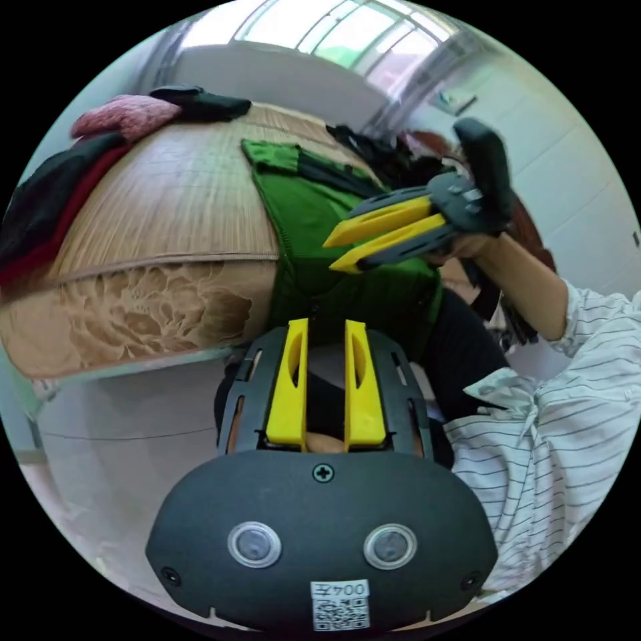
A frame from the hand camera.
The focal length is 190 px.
> Estimate how far the spot at pixel x=230, y=279 lies from the spot at pixel x=333, y=324 in the physical scene.
a. 0.424 metres
b. 0.299 metres
b
> How far from the spot at pixel x=216, y=222 is the spot at pixel x=236, y=341?
a. 0.281 metres
b. 0.542 metres
a
> How big is the depth gap between the spot at pixel x=440, y=396 and the spot at pixel x=216, y=222?
a. 0.464 metres
b. 0.964 metres
c. 0.224 metres
c
> how about the spot at pixel x=333, y=324, is it farther than 0.3 metres from the camera
a. Yes
b. No
a
> Camera-wise, the spot at pixel x=236, y=341 or the spot at pixel x=272, y=242, which is closer?
a. the spot at pixel x=272, y=242
b. the spot at pixel x=236, y=341
a
> How far is the spot at pixel x=272, y=242 away from the spot at pixel x=440, y=396?
a. 1.048 metres
b. 0.680 metres
c. 2.492 metres
d. 1.617 metres
b
